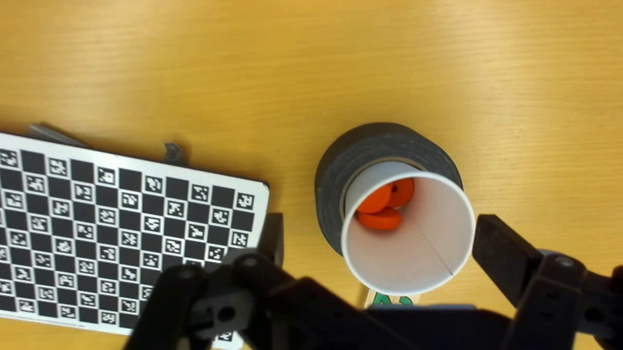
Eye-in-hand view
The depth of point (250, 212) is 322 mm.
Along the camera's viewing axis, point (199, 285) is 102 mm out.
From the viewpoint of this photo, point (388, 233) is 309 mm away.
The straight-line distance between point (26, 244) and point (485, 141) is 435 mm.
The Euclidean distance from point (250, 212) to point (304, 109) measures 104 mm.
